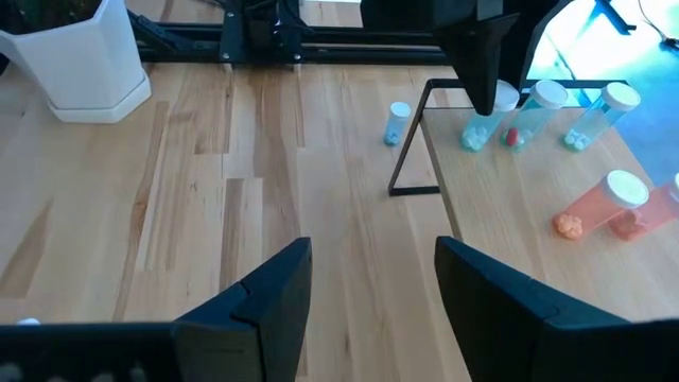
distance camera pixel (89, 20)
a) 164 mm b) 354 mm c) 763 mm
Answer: b
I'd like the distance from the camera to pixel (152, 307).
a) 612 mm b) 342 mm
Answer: b
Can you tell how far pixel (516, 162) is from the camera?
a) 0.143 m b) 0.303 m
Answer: b
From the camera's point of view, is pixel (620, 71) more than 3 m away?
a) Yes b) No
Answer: b
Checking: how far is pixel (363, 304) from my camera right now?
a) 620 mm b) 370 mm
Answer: b
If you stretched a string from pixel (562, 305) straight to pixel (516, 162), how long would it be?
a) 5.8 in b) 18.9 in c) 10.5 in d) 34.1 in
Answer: c
